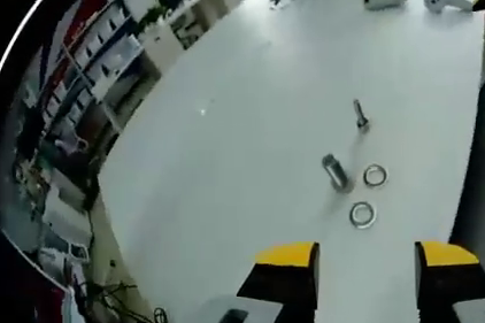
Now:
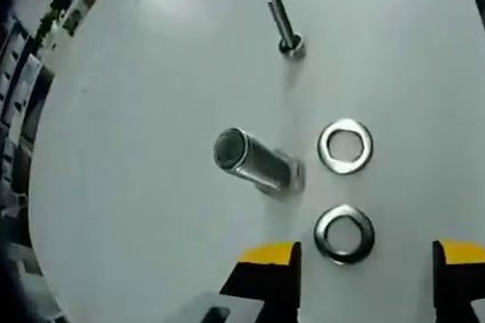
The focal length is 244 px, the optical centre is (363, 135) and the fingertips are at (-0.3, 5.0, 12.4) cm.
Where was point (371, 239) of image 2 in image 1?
[374, 218]
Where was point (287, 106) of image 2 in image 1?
[353, 151]
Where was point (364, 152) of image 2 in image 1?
[386, 179]
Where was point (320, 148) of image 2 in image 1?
[365, 173]
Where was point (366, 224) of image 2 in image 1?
[375, 212]
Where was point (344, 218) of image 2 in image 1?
[365, 207]
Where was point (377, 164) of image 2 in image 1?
[390, 186]
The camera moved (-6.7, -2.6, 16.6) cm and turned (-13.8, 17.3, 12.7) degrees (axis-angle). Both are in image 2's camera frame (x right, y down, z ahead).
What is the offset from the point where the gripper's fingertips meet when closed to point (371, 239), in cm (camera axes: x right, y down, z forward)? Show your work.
Same point in image 1: (374, 218)
Lens distortion: small
Corrected for the turn = (374, 218) rotated by (13.8, -17.3, -12.7) degrees = (312, 161)
Disparity in y = 161 - 239 = -78 px
Pixels from centre = 161 - 135 = 26 px
Depth = (focal length * move down - pixels from centre * move ahead) / disparity = (244 * (-2.6) - 26 * 16.6) / (-78) = (-634.4 - 431.6) / (-78) = -1066 / (-78) = 13.7 cm
Right of the camera ≈ 0.5 cm
Down from the camera ≈ 6.3 cm
From the fingertips = (right, down, depth) - fingertips = (0.5, 6.3, 13.7) - (-0.3, 5.0, 12.4) = (0.8, 1.3, 1.3) cm
Between the fingers? maybe
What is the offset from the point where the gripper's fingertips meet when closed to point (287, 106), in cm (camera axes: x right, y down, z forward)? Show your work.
Same point in image 1: (353, 151)
Lens distortion: too large to triangulate
Estimated depth ≈ 17.9 cm
Right of the camera ≈ -5.8 cm
Down from the camera ≈ -2.2 cm
From the fingertips = (right, down, depth) - fingertips = (-5.8, -2.2, 17.9) - (-0.3, 5.0, 12.4) = (-5.5, -7.2, 5.5) cm
Between the fingers? no
